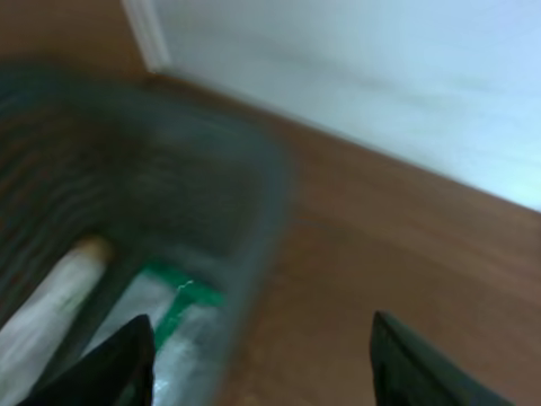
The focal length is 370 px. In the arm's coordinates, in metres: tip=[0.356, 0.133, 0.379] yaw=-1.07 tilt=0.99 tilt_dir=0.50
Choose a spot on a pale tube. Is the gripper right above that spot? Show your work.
Pale tube: at (28, 328)
Spot straight below the gripper: (261, 400)
Offset right in the image ≈ -0.260 m
Offset up in the image ≈ 0.065 m
Image right, in the arm's axes = (cos(yaw), sin(yaw)) = (cos(-1.07), sin(-1.07)) = (0.480, -0.877)
Image up, in the arm's axes = (-sin(yaw), cos(yaw)) = (0.877, 0.480)
Move = offset right × image right + offset up × image up = -0.260 × (0.480, -0.877) + 0.065 × (0.877, 0.480) = (-0.068, 0.259) m
Goal = tip + move = (0.356, 0.133) + (-0.068, 0.259) = (0.288, 0.392) m
Distance to move = √((-0.068)² + 0.259²) = 0.268 m
Lined up (within 0.02 m)? 0.268 ≥ 0.02, so no
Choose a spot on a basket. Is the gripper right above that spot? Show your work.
Basket: at (242, 148)
Spot straight below the gripper: (261, 400)
Offset right in the image ≈ -0.014 m
Offset up in the image ≈ 0.153 m
Image right, in the arm's axes = (cos(yaw), sin(yaw)) = (cos(-1.07), sin(-1.07)) = (0.480, -0.877)
Image up, in the arm's axes = (-sin(yaw), cos(yaw)) = (0.877, 0.480)
Move = offset right × image right + offset up × image up = -0.014 × (0.480, -0.877) + 0.153 × (0.877, 0.480) = (0.127, 0.086) m
Goal = tip + move = (0.356, 0.133) + (0.127, 0.086) = (0.483, 0.219) m
Distance to move = √(0.127² + 0.086²) = 0.153 m
Lined up (within 0.02 m)? 0.153 ≥ 0.02, so no
